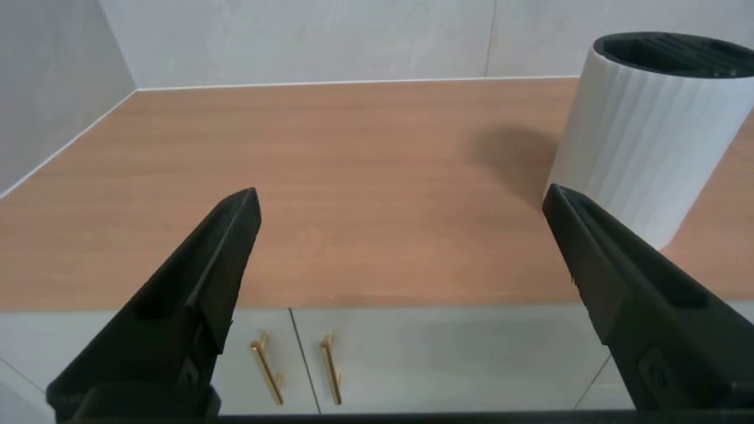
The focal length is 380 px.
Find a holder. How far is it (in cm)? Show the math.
Position in the image: (650, 134)
Edge pixels: (580, 76), (720, 158)
Size in pixels = sqrt((720 - 580)^2 + (158 - 76)^2) = 162 px
True size: about 14.9 cm
Distance from the camera = focal length * true size / size in pixels = 380 * 14.9 / 162 = 35.0 cm
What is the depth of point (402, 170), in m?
0.557
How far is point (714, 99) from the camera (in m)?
0.309
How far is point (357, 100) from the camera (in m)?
0.750
